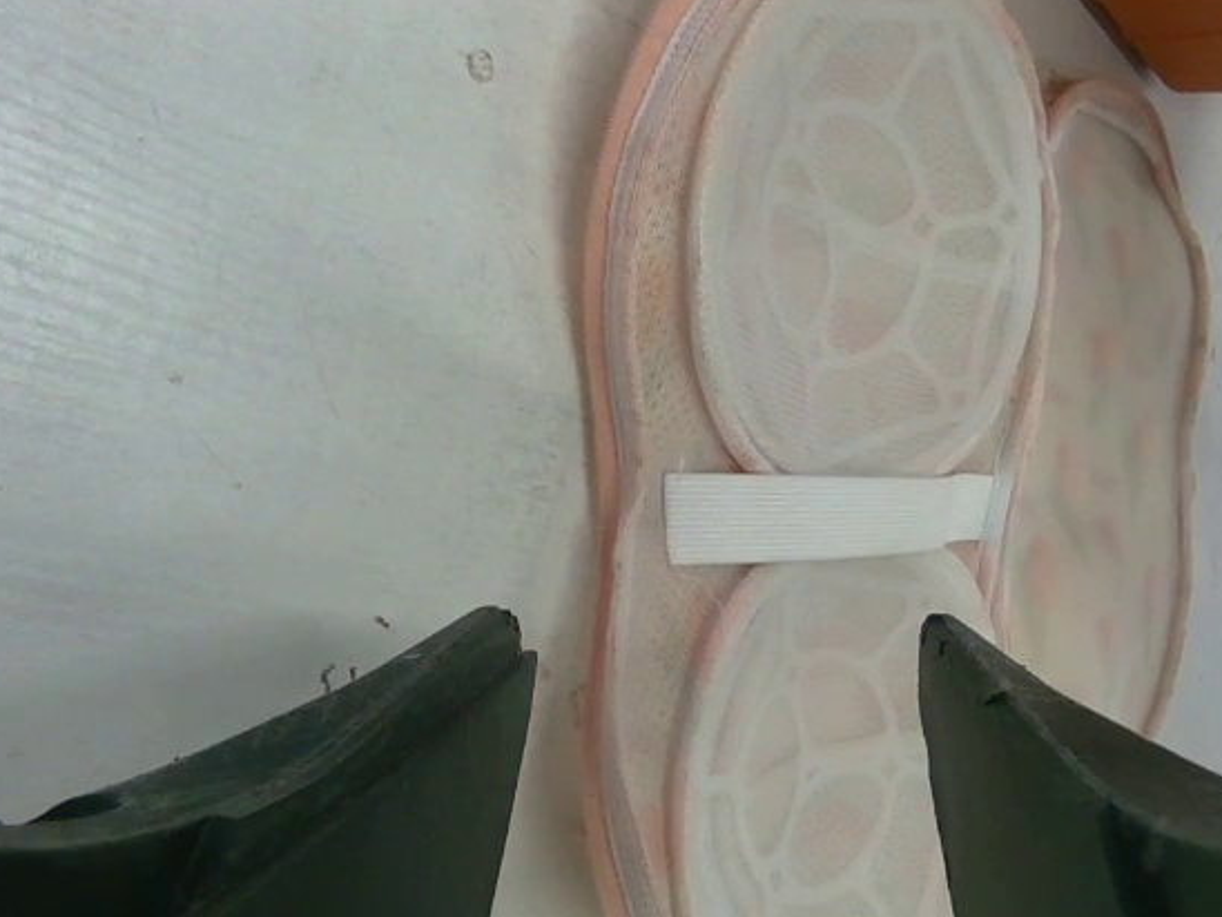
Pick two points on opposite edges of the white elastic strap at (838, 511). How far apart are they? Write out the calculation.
Actual span ≈ 2.3 cm
Edge pixels: (838, 477), (838, 559)
Span in pixels = 559 - 477 = 82 px
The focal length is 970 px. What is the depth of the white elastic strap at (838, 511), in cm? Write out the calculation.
Distance from the camera = focal length × actual span / span in pixels = 970 × 2.3 / 82 = 27.2 cm
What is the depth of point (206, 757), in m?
0.09
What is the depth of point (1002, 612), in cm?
34.4
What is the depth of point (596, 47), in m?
0.22
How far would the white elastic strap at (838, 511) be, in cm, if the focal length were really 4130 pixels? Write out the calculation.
Distance from the camera = focal length × actual span / span in pixels = 4130 × 2.3 / 82 = 115.8 cm
